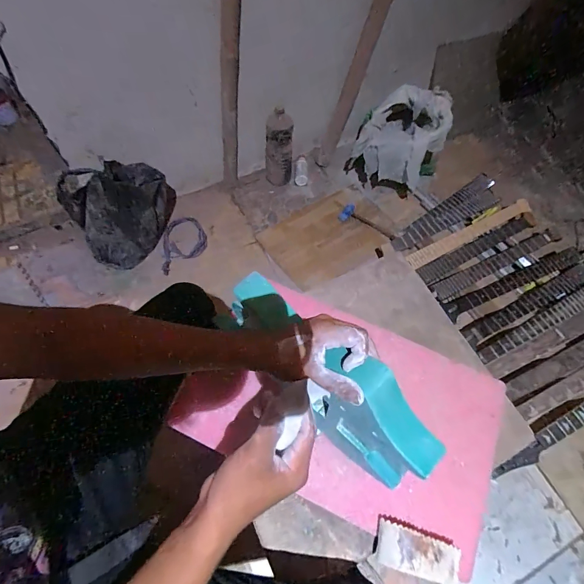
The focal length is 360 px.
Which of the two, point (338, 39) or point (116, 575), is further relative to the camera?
point (338, 39)

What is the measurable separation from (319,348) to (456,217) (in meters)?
1.14

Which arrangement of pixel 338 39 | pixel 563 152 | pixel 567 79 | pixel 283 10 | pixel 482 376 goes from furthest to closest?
1. pixel 563 152
2. pixel 567 79
3. pixel 338 39
4. pixel 283 10
5. pixel 482 376

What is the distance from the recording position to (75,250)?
47.11 inches

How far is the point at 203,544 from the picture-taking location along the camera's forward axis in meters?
0.30

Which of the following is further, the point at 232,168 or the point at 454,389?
the point at 232,168

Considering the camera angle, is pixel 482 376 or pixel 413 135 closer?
pixel 482 376

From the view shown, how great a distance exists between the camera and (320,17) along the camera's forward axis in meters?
1.04

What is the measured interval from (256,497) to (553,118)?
68.48 inches

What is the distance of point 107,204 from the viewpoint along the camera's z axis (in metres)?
1.02

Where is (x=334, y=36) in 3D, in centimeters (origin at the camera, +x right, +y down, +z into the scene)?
(13.5, -80.6, 113.2)

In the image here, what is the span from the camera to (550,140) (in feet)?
4.73

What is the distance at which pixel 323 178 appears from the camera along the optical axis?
4.712 feet

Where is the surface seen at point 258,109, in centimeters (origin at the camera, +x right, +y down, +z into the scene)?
(-11.7, -63.2, 124.3)

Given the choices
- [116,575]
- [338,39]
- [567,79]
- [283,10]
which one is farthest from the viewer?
[567,79]

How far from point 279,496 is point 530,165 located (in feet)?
5.60

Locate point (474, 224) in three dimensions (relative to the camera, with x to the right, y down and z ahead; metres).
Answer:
(0.637, -0.237, 1.254)

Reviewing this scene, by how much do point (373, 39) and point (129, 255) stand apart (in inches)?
43.23

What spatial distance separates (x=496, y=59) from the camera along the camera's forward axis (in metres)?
1.32

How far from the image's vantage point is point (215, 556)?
304mm

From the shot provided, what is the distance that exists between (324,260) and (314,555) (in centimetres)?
89.4

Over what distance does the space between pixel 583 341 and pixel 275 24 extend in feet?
4.26

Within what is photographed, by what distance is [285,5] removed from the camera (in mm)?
982
